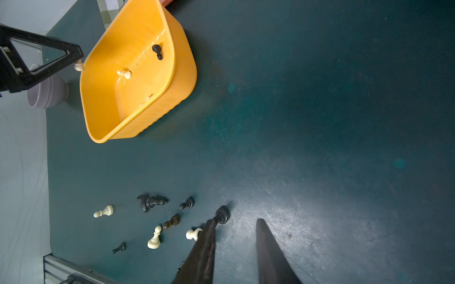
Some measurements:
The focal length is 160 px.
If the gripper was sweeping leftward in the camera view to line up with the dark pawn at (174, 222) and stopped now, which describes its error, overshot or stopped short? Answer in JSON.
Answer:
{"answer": "stopped short"}
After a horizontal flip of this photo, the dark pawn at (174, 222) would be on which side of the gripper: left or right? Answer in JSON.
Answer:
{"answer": "right"}
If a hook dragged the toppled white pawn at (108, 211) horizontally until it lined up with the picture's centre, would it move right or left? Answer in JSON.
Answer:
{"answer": "right"}
